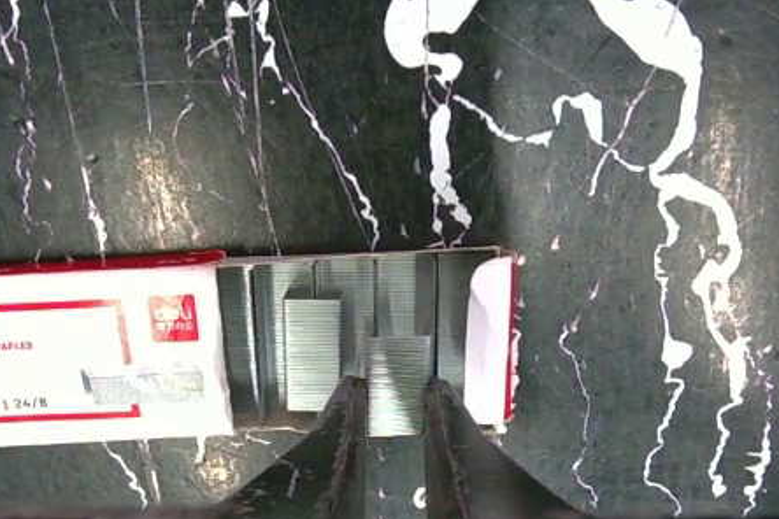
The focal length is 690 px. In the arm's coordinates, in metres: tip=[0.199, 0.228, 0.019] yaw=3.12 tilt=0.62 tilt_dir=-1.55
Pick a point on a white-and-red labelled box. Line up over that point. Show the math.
White-and-red labelled box: at (76, 349)
Going straight down, the gripper lands at: (400, 401)
Offset right in the picture ≈ -0.068 m
Offset up in the picture ≈ 0.013 m
Picture right, in the arm's axes = (cos(yaw), sin(yaw)) = (cos(3.12), sin(3.12)) = (-1.000, 0.022)
Picture up, in the arm's axes = (-sin(yaw), cos(yaw)) = (-0.022, -1.000)
Move = offset right × picture right + offset up × picture up = -0.068 × (-1.000, 0.022) + 0.013 × (-0.022, -1.000) = (0.068, -0.014) m
Goal = tip + move = (0.199, 0.228) + (0.068, -0.014) = (0.267, 0.214) m
Length of the move = √(0.068² + (-0.014)²) = 0.069 m
Lined up to begin with (within 0.02 m)? 0.069 ≥ 0.02, so no
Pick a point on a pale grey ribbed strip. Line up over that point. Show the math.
Pale grey ribbed strip: at (309, 318)
Going straight down, the gripper lands at: (400, 401)
Offset right in the picture ≈ -0.020 m
Offset up in the picture ≈ 0.018 m
Picture right, in the arm's axes = (cos(yaw), sin(yaw)) = (cos(3.12), sin(3.12)) = (-1.000, 0.022)
Picture up, in the arm's axes = (-sin(yaw), cos(yaw)) = (-0.022, -1.000)
Move = offset right × picture right + offset up × picture up = -0.020 × (-1.000, 0.022) + 0.018 × (-0.022, -1.000) = (0.020, -0.018) m
Goal = tip + move = (0.199, 0.228) + (0.020, -0.018) = (0.219, 0.210) m
Length of the move = √(0.020² + (-0.018)²) = 0.027 m
Lined up to begin with (within 0.02 m)? 0.027 ≥ 0.02, so no
